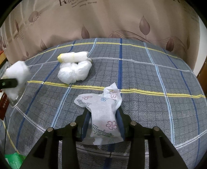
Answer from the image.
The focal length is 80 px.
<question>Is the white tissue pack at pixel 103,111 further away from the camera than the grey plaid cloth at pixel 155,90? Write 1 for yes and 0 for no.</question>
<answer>0</answer>
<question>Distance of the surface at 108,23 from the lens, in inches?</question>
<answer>10 in</answer>
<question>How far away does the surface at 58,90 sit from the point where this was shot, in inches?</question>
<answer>6 in</answer>
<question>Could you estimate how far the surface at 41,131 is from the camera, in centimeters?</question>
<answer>10 cm</answer>
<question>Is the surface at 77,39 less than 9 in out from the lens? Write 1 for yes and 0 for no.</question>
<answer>0</answer>
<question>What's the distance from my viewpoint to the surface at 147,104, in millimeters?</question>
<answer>123 mm</answer>
